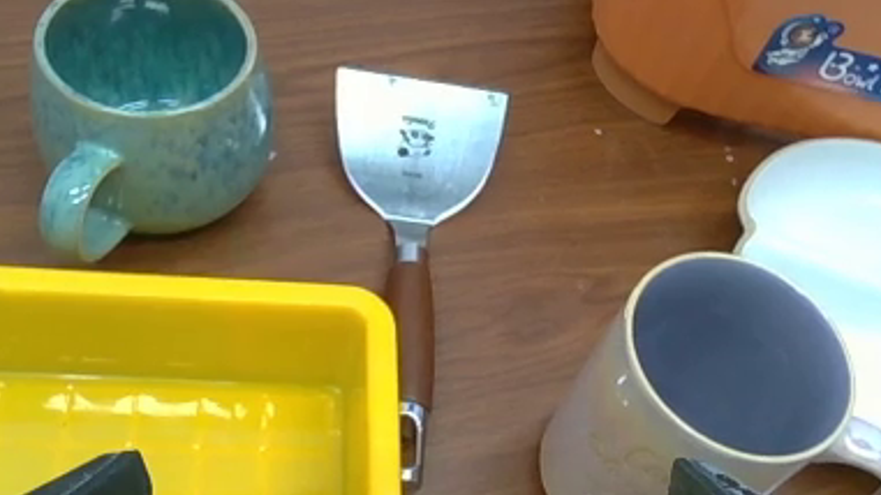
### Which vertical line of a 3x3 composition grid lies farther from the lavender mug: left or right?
left

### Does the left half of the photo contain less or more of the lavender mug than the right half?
less

